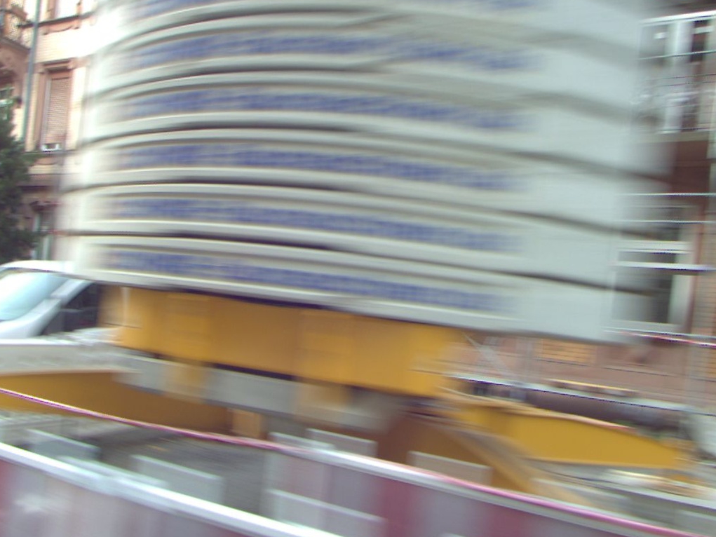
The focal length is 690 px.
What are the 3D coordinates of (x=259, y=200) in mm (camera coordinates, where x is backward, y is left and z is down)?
(-3426, 492, -318)

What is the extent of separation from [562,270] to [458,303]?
546 mm

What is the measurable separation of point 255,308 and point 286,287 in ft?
2.39

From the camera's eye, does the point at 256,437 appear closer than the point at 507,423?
Yes

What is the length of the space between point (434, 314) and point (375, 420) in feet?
2.12

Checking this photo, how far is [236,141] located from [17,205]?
637 inches

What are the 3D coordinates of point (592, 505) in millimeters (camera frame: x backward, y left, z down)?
(-6688, -2267, 2210)

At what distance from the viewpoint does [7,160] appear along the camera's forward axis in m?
16.9

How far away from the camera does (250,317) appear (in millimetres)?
3590

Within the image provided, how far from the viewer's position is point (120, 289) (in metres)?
3.88

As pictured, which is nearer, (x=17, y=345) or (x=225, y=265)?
(x=225, y=265)

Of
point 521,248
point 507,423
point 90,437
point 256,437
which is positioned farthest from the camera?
point 90,437

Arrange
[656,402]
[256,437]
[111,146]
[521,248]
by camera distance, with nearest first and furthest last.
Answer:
1. [521,248]
2. [111,146]
3. [256,437]
4. [656,402]

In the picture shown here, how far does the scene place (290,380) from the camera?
3.61 metres

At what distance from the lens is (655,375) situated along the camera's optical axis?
11.5 m

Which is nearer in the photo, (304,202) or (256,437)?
(304,202)

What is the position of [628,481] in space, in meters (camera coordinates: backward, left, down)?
(-6.89, -2.67, 2.04)

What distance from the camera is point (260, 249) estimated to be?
3390mm

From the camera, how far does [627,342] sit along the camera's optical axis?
353 cm

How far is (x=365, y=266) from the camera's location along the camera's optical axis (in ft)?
10.8

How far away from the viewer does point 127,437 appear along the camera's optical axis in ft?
24.4

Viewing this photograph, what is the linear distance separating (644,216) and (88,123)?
326 centimetres

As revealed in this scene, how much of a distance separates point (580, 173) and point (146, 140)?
2.25m
